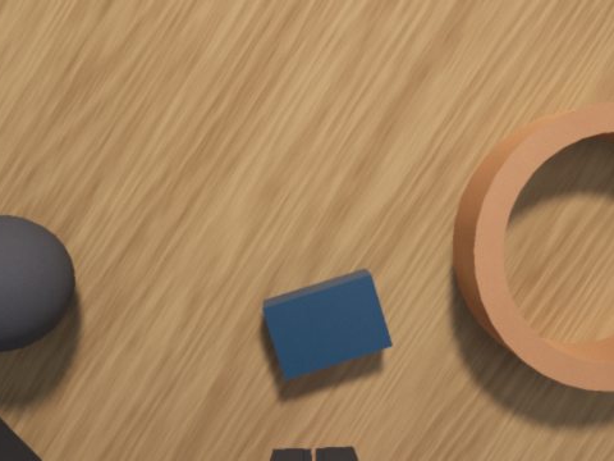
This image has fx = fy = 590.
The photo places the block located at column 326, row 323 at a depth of 20 cm.
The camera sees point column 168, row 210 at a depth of 21 cm.
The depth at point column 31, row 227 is 18 cm.
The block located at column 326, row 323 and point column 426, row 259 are 4 cm apart.
